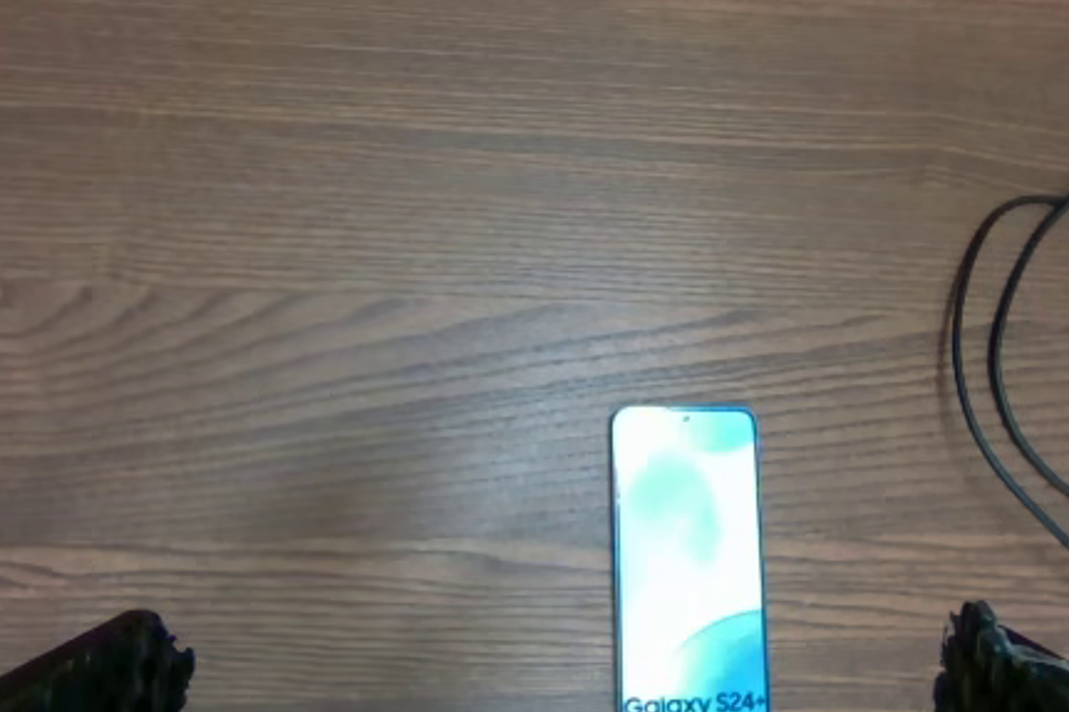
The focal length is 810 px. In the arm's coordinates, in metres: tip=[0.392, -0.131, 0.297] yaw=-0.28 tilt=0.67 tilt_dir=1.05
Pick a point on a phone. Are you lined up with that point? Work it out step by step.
Phone: pixel (685, 475)
Going straight down, the gripper lands at: (451, 559)
Error right in the image ≈ 0.115 m
Error up in the image ≈ 0.042 m
Image right, in the arm's axes = (cos(yaw), sin(yaw)) = (cos(-0.28), sin(-0.28)) = (0.961, -0.276)
Image up, in the arm's axes = (-sin(yaw), cos(yaw)) = (0.276, 0.961)
Move = error right × image right + error up × image up = 0.115 × (0.961, -0.276) + 0.042 × (0.276, 0.961) = (0.122, 0.009) m
Goal = tip + move = (0.392, -0.131) + (0.122, 0.009) = (0.514, -0.122) m
Distance to move = √(0.122² + 0.009²) = 0.122 m
Lined up (within 0.02 m)? 0.122 ≥ 0.02, so no
